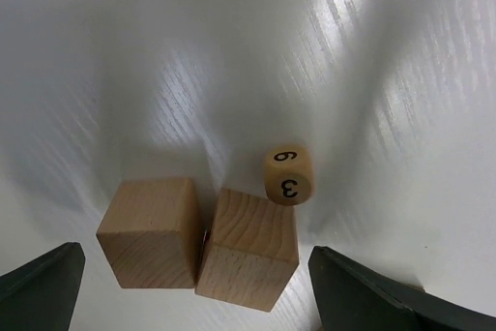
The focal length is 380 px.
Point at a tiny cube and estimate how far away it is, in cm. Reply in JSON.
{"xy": [151, 228], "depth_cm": 12.5}
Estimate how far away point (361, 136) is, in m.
0.124
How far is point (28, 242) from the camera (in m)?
0.181
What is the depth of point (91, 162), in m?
0.146
